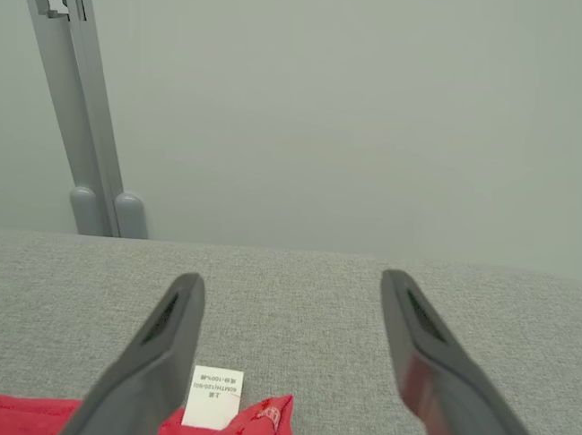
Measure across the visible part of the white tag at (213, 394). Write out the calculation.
Physical size ≈ 3.2 cm
Edges: (209, 429), (217, 367)
Size in pixels = sqrt((217 - 209)^2 + (429 - 367)^2) = 63 px
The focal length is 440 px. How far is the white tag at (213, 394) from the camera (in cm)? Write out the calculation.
Distance from the camera = focal length * physical size / size in pixels = 440 * 3.2 / 63 = 22.3 cm
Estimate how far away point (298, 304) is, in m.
0.309
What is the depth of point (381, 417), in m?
0.238
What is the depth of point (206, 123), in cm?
58.0
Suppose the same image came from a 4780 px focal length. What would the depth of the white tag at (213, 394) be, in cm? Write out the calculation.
Distance from the camera = focal length * physical size / size in pixels = 4780 * 3.2 / 63 = 242.8 cm
